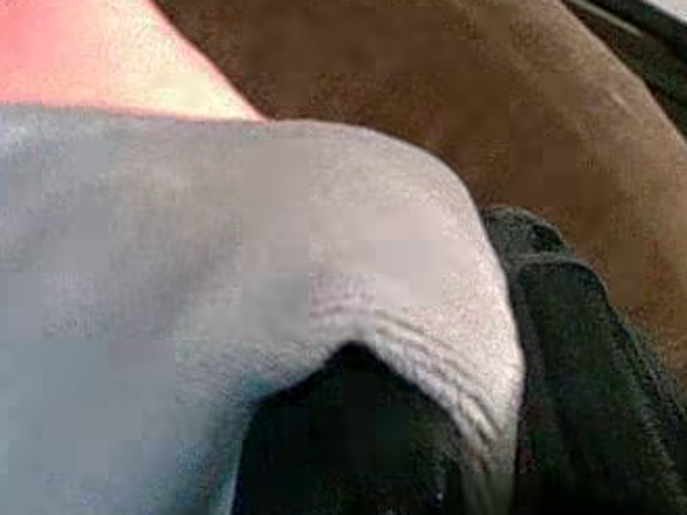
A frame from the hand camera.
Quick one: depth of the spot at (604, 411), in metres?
0.061 metres
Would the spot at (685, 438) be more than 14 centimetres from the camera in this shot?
no
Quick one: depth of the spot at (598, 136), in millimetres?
459 millimetres
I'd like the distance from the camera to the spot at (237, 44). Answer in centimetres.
47.9 centimetres
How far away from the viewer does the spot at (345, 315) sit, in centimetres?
6.3 centimetres
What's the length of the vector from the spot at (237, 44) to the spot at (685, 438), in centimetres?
44.7 centimetres
